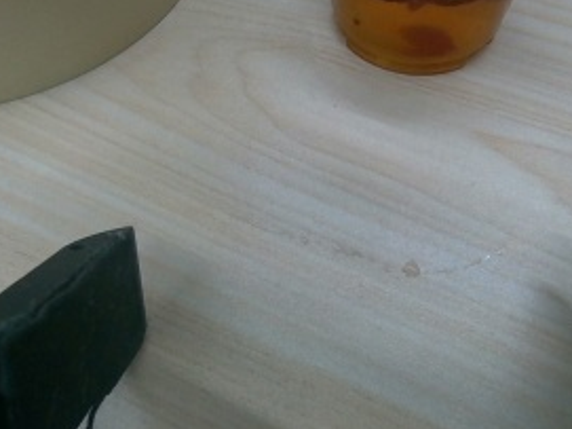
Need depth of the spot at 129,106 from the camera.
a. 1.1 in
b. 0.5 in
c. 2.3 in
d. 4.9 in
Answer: d
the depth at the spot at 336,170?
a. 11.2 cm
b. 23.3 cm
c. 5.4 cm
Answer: a
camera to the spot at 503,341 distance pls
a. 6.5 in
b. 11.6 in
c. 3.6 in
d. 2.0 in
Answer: c
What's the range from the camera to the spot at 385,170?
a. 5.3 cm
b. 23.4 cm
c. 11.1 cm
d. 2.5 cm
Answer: c
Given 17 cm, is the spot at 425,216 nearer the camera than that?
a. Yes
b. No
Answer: a
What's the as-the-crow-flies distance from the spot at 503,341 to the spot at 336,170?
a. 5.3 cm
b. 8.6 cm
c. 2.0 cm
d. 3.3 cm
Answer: a
